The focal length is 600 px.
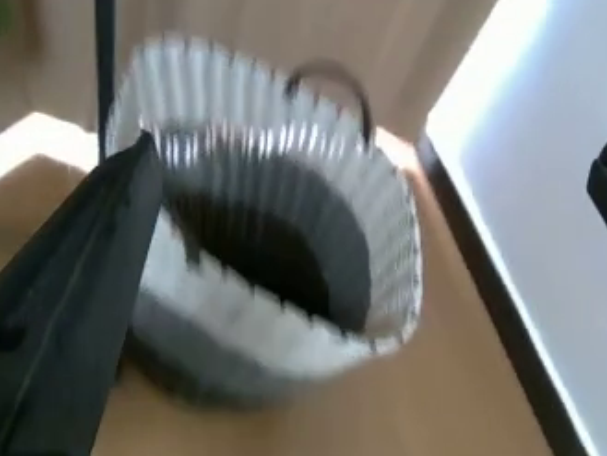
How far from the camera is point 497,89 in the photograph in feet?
3.620

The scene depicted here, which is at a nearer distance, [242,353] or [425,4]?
[242,353]

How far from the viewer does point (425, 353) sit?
1116 mm

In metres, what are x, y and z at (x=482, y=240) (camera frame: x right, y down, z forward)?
(0.361, 0.025, 1.193)

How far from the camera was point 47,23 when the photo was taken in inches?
37.77

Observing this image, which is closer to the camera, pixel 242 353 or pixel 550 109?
pixel 242 353

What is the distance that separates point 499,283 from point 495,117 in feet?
1.072

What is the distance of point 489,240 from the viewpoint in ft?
3.877

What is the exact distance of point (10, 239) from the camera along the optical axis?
1.030 m

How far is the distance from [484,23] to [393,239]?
23.25 inches

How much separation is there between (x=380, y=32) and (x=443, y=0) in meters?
0.131

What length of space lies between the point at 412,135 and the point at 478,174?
0.243 meters

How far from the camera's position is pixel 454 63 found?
1220mm

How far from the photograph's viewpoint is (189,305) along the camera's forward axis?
0.694 m

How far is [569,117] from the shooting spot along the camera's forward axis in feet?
3.181

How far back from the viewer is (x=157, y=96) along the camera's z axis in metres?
0.878

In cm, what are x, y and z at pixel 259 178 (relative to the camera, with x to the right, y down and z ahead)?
(-7.1, -8.2, 97.1)

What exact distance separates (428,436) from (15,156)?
886 millimetres

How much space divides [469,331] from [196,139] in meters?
0.638

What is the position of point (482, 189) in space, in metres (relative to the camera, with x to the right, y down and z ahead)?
(0.361, -0.079, 1.186)

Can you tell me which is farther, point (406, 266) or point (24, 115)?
point (24, 115)
